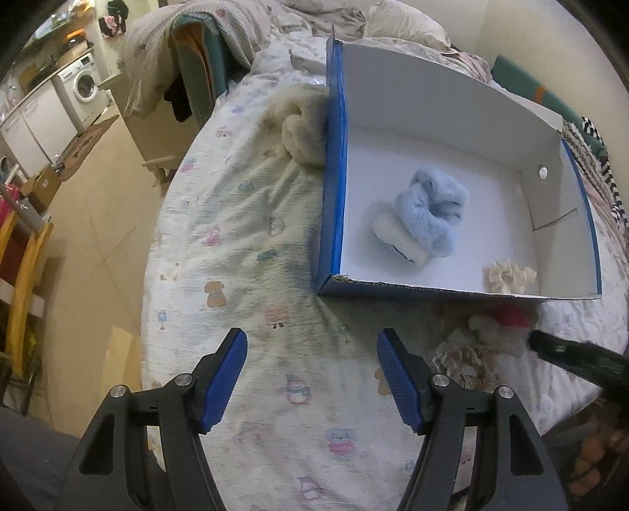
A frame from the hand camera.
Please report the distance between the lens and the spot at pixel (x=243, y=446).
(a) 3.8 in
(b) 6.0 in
b

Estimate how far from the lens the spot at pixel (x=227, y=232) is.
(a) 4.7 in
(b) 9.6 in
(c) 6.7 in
b

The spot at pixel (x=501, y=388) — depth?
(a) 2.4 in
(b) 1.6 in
a

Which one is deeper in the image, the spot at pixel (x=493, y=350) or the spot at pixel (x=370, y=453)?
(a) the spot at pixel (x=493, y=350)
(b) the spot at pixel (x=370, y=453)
a

